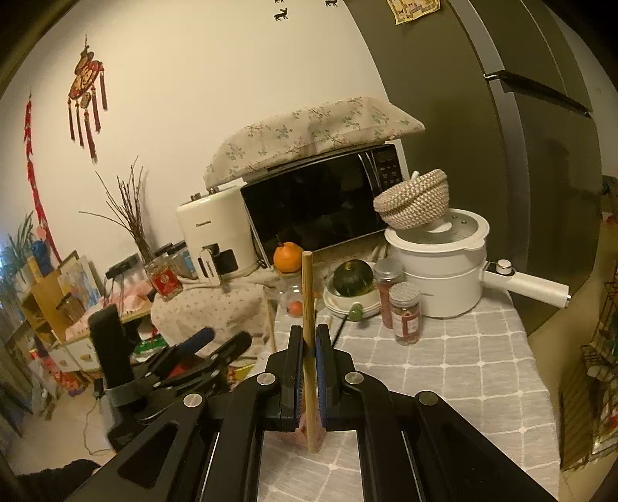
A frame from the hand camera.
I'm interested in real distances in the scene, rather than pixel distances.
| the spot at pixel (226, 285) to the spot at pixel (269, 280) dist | 143 mm |
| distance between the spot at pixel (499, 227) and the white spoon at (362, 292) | not in the image |
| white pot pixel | (440, 270) |
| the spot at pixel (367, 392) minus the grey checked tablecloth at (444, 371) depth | -275 mm |
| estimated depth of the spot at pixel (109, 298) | 823 mm |
